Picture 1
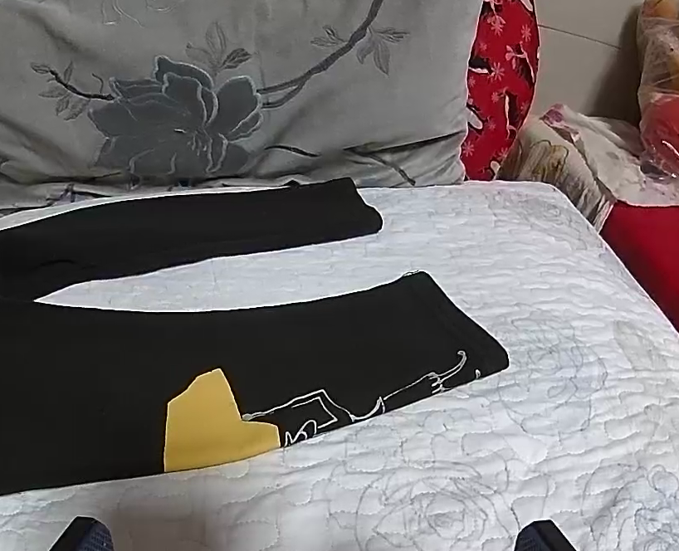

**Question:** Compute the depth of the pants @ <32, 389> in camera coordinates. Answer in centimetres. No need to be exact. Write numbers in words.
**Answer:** twenty-six centimetres

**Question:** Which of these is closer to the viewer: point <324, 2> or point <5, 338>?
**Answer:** point <5, 338>

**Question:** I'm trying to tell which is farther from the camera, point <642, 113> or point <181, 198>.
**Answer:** point <642, 113>

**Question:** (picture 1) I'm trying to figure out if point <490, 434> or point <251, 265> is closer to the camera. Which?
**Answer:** point <490, 434>

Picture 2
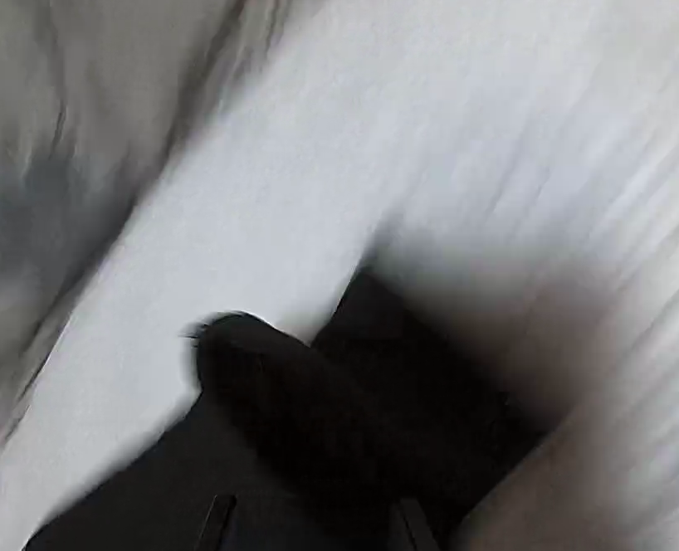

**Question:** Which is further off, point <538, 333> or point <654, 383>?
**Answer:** point <538, 333>

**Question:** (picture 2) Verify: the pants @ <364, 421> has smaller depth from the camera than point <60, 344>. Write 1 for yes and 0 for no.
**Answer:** 1

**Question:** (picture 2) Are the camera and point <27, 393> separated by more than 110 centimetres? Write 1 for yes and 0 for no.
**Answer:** 0

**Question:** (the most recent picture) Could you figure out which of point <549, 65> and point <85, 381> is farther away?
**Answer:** point <85, 381>

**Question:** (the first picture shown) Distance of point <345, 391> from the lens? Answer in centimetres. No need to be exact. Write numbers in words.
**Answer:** twenty-eight centimetres

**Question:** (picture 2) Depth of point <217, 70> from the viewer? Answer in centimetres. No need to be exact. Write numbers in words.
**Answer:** thirty-seven centimetres

